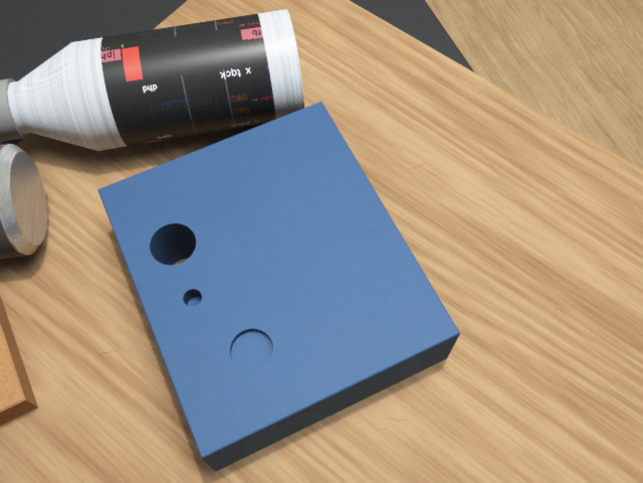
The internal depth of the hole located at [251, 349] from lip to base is 0.4 centimetres.
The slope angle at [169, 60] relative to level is 18°.
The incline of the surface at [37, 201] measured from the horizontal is 90°.
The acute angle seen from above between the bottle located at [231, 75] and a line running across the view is 11°.
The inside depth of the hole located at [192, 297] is 1.0 centimetres.
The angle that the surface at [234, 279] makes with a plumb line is 90°.
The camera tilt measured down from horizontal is 64°.
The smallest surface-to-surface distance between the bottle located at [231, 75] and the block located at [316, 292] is 0.7 centimetres.
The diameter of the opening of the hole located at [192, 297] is 0.8 centimetres.
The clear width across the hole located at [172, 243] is 2.1 centimetres.
